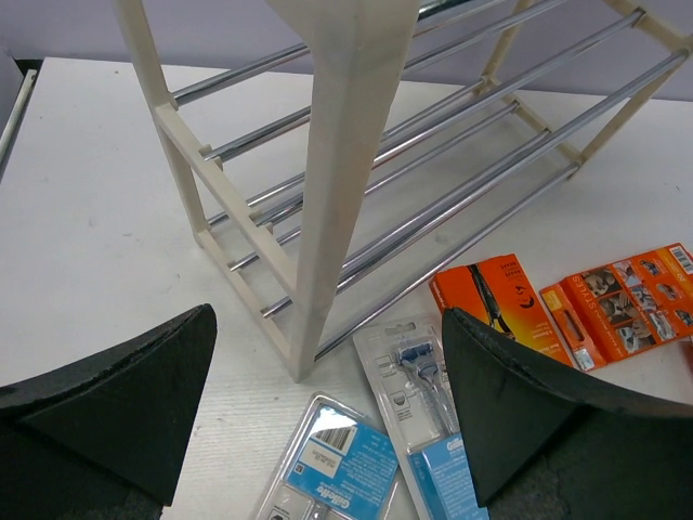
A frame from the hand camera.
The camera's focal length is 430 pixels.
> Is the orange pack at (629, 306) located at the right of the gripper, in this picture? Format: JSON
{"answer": true}
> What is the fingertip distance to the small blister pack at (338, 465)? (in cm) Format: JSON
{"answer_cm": 25.2}
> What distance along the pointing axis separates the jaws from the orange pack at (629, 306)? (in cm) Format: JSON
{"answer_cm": 17.6}
